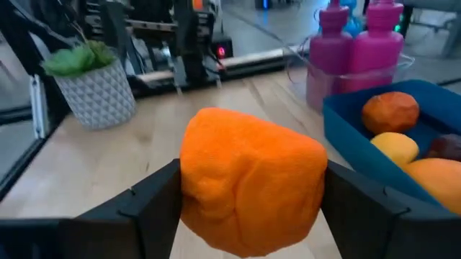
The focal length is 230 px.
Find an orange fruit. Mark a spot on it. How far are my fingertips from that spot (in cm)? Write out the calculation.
Where the fingertips would meet: pixel (252, 167), depth ≈ 10.9 cm
Orange fruit: pixel (253, 165), depth ≈ 8.5 cm
Forward = object depth − fingertip depth = 8.5 − 10.9 = -2.4 cm
Right of the fingertips ≈ -0.2 cm
Down from the fingertips ≈ -0.5 cm
Distance = √(forward² + right² + down²) = √((-2.4)² + (-0.2)² + (-0.5)²) = 2.5 cm
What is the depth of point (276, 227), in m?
0.086
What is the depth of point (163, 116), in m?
0.531
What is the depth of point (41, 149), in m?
0.484
